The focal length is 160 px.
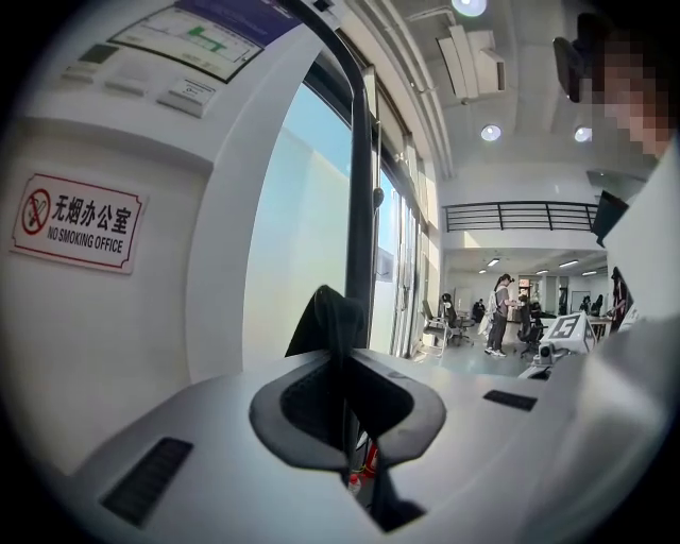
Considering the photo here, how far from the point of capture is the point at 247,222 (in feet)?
0.780

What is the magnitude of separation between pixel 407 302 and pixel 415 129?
3386mm

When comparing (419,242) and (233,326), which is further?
(419,242)

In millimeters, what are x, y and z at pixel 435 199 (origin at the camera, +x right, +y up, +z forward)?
(2064, 1576, 3020)

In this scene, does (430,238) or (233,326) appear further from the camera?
(430,238)

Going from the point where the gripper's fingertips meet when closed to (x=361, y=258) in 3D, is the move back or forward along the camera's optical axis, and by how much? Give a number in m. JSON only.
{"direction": "forward", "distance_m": 0.027}

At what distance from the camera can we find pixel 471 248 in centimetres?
335.1

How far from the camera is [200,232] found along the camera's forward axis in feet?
0.603

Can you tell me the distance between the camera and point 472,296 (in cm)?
378.2

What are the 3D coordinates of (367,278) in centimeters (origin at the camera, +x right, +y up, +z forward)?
(2.3, -0.6, 13.7)

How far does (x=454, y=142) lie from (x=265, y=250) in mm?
5427

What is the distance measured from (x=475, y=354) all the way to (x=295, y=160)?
3.948 m

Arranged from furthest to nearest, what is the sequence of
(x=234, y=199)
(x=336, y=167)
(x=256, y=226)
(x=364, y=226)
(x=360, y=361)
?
(x=336, y=167)
(x=256, y=226)
(x=234, y=199)
(x=364, y=226)
(x=360, y=361)

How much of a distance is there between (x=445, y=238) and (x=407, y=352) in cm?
304.3

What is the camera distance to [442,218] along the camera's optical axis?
3717 mm

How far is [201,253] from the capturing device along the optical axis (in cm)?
18.7

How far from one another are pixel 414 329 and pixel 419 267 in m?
1.049

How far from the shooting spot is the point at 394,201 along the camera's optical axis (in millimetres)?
1755

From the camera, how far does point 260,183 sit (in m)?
0.249

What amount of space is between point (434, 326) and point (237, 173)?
3549mm

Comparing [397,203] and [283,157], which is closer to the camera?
[283,157]

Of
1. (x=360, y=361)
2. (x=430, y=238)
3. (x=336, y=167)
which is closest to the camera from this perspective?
(x=360, y=361)

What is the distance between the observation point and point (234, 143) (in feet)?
0.648

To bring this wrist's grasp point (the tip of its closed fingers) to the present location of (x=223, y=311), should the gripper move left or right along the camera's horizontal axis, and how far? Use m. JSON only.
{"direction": "left", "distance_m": 0.187}

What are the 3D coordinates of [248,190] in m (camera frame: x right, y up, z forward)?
(-0.155, 0.137, 0.233)

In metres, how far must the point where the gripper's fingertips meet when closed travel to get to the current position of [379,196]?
0.165

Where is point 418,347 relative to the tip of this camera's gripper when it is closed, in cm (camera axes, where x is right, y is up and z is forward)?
(151.2, -144.0, 266.8)
